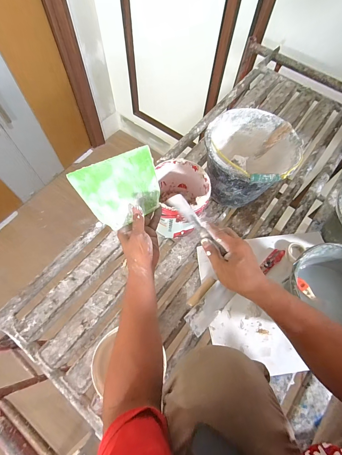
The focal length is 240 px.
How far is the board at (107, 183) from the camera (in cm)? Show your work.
Endpoints: (72, 187), (153, 158)
Physical size ~ 16.5 cm
Size in pixels = sqrt((153 - 72)**2 + (187 - 158)**2) = 86 px
Distance = focal length * physical size / size in pixels = 240 * 16.5 / 86 = 46.0 cm
